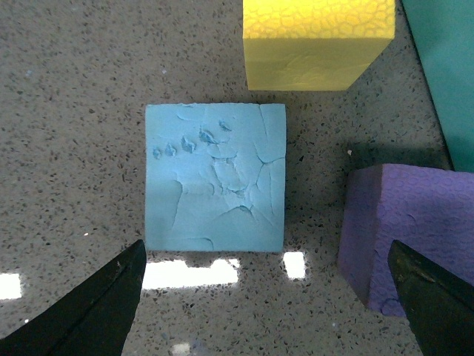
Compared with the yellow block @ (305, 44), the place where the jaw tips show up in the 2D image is lower.
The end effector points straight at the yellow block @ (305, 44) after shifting 0.7 inches to the right and 2.3 inches up.
